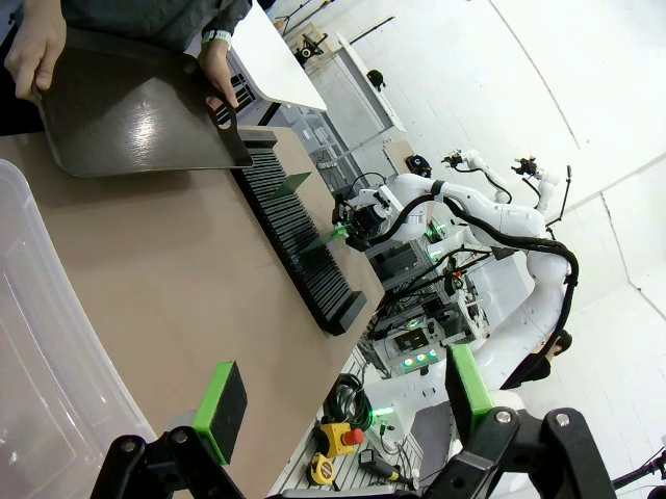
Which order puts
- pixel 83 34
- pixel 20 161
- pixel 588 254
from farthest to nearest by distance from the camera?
pixel 588 254 → pixel 83 34 → pixel 20 161

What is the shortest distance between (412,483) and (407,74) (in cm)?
297.4

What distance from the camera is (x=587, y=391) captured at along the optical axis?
2.076m

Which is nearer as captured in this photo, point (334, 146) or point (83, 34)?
point (83, 34)

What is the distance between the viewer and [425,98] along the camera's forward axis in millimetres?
2929

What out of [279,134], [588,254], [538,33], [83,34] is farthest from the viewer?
[588,254]

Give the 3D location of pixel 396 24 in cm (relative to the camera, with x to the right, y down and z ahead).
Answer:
(55.3, -198.7, 279.8)

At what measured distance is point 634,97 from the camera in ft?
7.546

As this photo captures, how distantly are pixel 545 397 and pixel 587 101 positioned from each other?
242.2 cm

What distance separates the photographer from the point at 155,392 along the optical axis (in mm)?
398

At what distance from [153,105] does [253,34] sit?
102.1cm

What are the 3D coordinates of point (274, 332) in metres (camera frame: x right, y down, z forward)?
(-0.102, 0.134, 0.641)

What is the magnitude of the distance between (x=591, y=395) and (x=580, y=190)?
171.2 cm

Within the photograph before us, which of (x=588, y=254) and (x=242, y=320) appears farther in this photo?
(x=588, y=254)

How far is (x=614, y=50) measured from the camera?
2.237 metres

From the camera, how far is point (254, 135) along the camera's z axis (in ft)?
2.739

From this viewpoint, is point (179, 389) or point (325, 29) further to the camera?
point (325, 29)

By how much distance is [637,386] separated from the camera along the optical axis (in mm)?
1779

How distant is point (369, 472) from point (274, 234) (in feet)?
2.223

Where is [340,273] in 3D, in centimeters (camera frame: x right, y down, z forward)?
(2.0, 4.6, 91.9)

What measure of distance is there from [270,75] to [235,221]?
0.835 meters

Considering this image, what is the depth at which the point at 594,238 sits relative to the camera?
280.0 cm

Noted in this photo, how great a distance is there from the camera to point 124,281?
1.412ft
